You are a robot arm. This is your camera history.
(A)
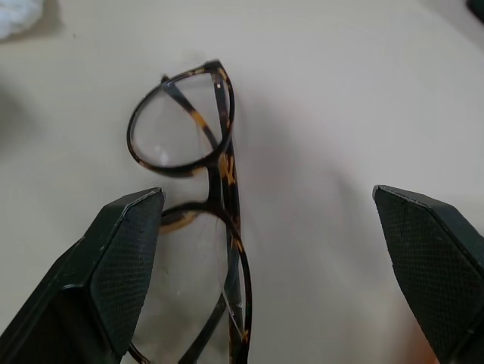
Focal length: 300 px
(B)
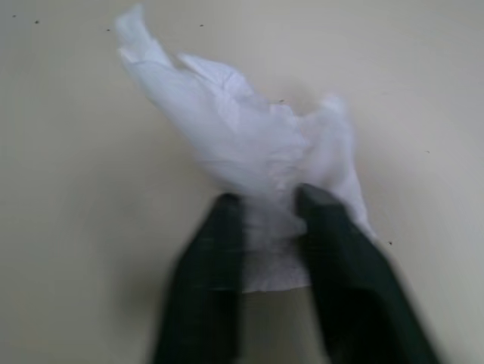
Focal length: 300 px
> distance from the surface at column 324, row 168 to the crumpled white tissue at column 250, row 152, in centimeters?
2.6 centimetres
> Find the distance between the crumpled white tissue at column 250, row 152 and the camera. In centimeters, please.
9.2 centimetres
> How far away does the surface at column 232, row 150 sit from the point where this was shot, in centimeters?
9.2 centimetres
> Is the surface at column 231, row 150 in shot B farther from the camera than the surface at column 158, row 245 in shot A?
no
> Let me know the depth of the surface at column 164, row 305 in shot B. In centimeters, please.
6.1 centimetres
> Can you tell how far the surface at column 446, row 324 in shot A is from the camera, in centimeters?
6.5 centimetres
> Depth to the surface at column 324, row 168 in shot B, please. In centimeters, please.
9.7 centimetres
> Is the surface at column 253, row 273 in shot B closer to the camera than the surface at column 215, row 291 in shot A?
yes
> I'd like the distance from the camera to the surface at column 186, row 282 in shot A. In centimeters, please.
11.6 centimetres
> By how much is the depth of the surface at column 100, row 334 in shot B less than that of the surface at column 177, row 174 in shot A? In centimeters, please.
5.7 centimetres
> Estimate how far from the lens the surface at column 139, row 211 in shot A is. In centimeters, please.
7.9 centimetres
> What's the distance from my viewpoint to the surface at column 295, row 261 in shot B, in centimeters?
8.5 centimetres
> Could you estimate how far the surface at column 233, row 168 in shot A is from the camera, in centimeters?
14.1 centimetres
